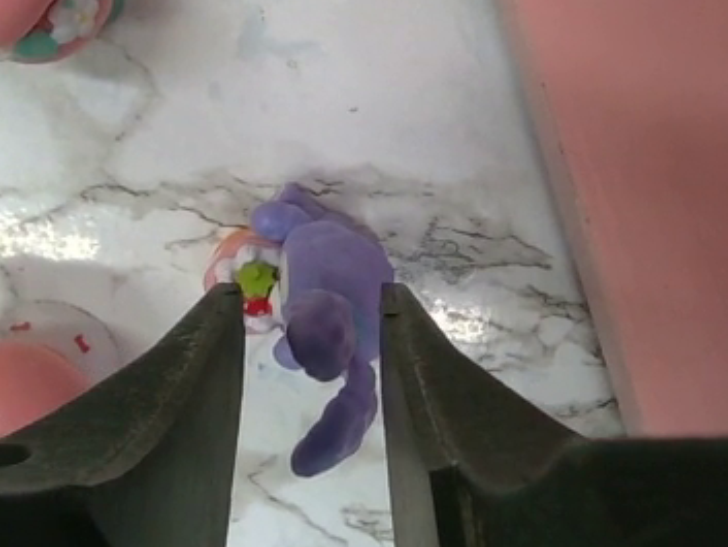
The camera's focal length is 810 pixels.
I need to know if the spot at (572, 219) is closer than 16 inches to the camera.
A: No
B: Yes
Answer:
B
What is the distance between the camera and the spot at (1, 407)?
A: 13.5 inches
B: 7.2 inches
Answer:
B
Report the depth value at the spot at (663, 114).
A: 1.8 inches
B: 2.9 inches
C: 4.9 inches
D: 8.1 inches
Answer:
D
